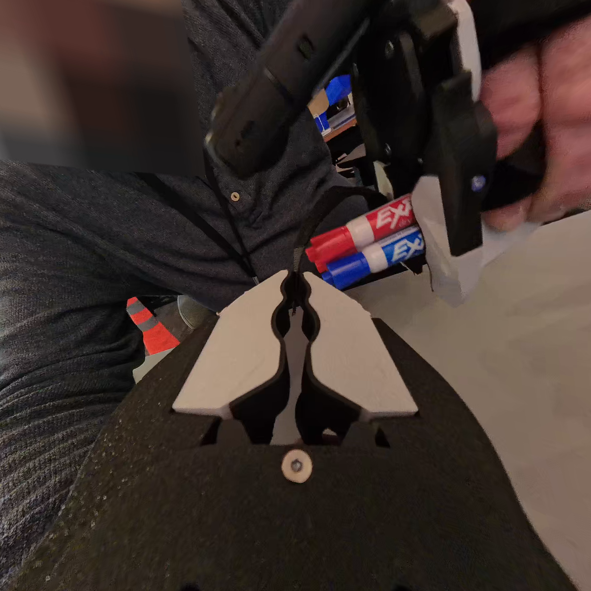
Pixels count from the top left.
Tell me if pixel 343,86 is nearer to the camera than 70 cm. Reply YES or NO.

NO

Verify: pixel 22,429 has smaller depth from the camera than pixel 264,361. Reply YES or NO.

NO

How much more distant from the viewpoint is pixel 212,5 than pixel 233,334? Answer in cm. Digits only.

20.3

How far away does pixel 508,422 sit from the point where this was shot? Answer in cm. Digits only.

16.7

Please report the distance between the lens and pixel 216,70. Answer in cm. Digits only.

30.5

Distance, pixel 22,429 to pixel 233,334? Answer in cm. Digits only.

25.8

Give me the direct distance from pixel 343,86 to pixel 264,361. Answer in cm. Digits only.

205.2

